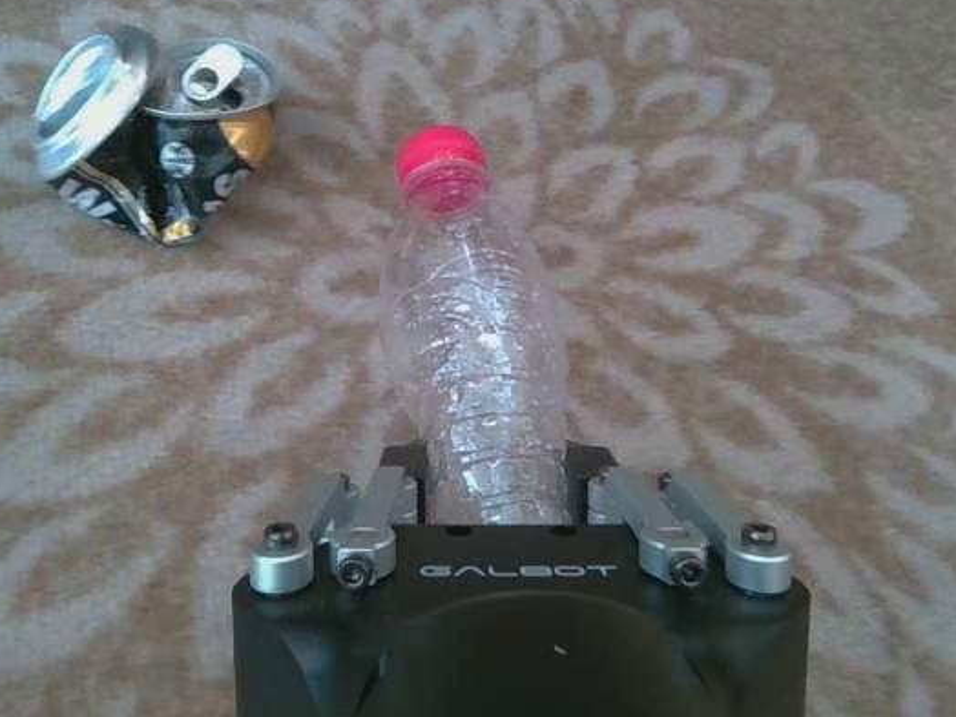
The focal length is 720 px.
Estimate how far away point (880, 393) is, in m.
0.29
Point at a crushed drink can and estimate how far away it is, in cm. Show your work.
Location: (157, 128)
Opposite edges: (34, 119), (269, 152)
Size in pixels = sqrt((269 - 34)**2 + (152 - 119)**2) = 237 px
Real size ~ 8.5 cm
Depth = focal length * real size / size in pixels = 720 * 8.5 / 237 = 25.8 cm
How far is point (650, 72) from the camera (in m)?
0.37
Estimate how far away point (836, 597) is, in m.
0.24
